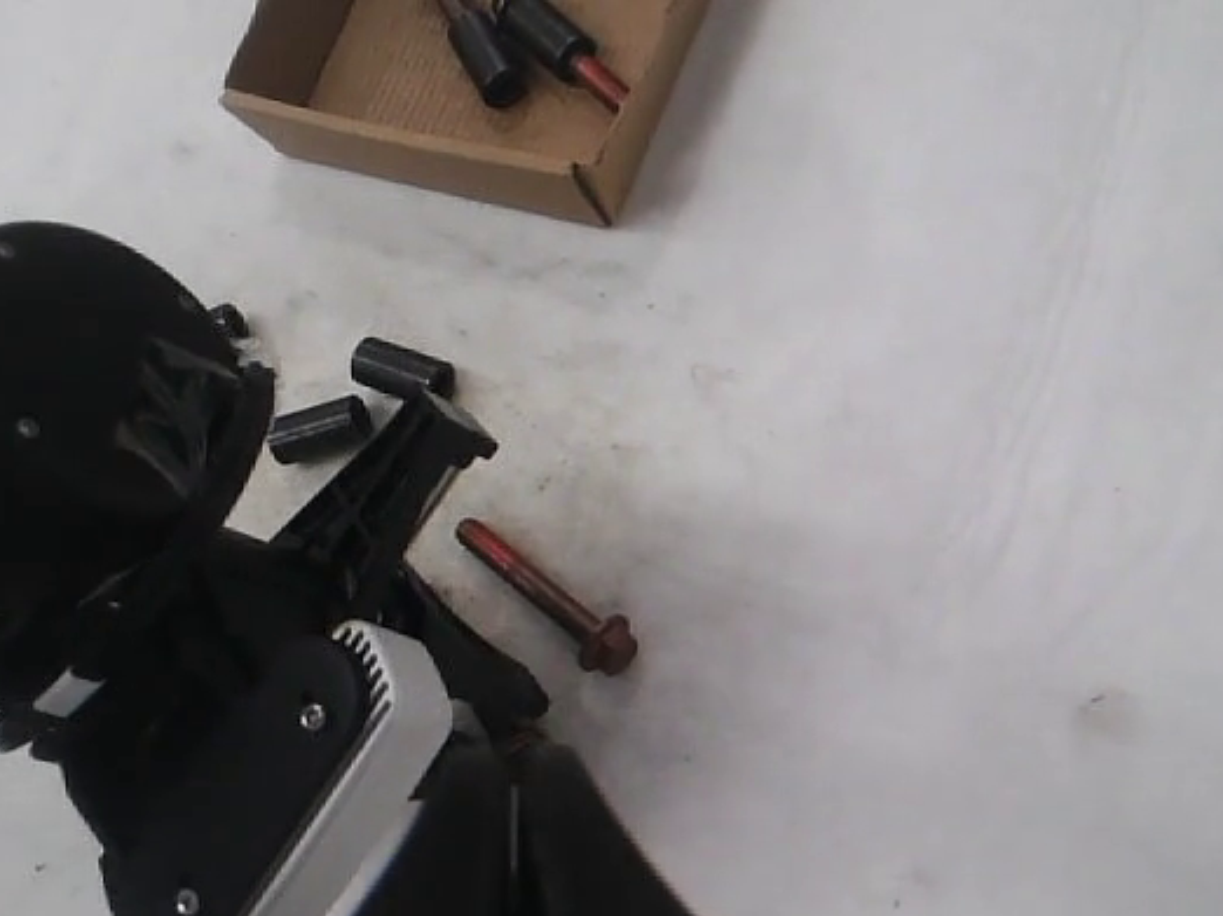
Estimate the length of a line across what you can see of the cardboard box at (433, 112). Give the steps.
Real size ~ 15.6 cm
Endpoints: (235, 112), (661, 112)
Size in the image = 661 - 235 = 426 px
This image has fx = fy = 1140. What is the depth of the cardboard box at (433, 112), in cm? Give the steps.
Distance from the camera = focal length * real size / size in the image = 1140 * 15.6 / 426 = 41.7 cm
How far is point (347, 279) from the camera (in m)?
0.431
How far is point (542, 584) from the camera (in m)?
0.361
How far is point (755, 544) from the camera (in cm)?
35.0
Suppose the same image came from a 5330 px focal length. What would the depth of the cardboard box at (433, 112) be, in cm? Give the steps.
Distance from the camera = focal length * real size / size in the image = 5330 * 15.6 / 426 = 195.2 cm
